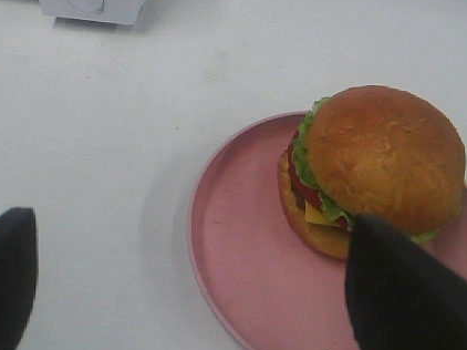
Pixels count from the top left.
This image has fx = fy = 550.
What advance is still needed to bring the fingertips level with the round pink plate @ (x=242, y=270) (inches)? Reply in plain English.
Something like 8.0 in.
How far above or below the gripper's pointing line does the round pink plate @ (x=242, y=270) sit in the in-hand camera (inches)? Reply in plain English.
Nudge it 6.4 in down.
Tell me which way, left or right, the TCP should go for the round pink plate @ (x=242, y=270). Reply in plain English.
The answer is right.
